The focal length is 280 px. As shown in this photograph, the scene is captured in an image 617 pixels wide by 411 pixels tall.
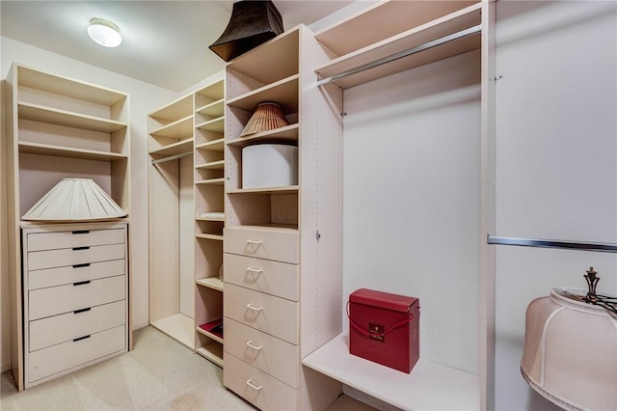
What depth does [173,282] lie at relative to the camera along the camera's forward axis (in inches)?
122

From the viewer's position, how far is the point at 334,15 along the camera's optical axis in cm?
184

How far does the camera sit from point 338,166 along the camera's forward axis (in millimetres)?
1771

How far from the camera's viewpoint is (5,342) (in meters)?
2.12

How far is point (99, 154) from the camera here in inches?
91.4

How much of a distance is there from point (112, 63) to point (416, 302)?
312 centimetres

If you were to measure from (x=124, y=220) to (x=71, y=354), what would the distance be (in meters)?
1.06

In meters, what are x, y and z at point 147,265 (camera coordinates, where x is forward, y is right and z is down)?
(2.93, -1.70, 0.64)

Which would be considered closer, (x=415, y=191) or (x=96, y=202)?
(x=415, y=191)

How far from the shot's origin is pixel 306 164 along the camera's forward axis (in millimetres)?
1497

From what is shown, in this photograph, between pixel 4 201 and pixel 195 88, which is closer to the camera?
pixel 4 201

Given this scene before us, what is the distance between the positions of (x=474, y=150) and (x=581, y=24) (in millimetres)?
571

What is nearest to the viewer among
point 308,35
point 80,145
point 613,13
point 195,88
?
point 613,13

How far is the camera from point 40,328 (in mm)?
1966

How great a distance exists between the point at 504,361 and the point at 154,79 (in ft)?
11.5

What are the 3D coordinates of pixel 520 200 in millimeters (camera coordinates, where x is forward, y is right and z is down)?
(1219, 927, -23)

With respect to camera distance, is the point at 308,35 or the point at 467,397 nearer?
the point at 467,397

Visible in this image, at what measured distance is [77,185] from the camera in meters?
2.13

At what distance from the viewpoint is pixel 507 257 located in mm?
1238

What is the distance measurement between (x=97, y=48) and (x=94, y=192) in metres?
1.18

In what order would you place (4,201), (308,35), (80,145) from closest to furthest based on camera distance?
(308,35) < (4,201) < (80,145)

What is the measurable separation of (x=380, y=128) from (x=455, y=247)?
2.56ft

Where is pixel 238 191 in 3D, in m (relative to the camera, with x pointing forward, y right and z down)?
(1.80, -0.45, -0.09)
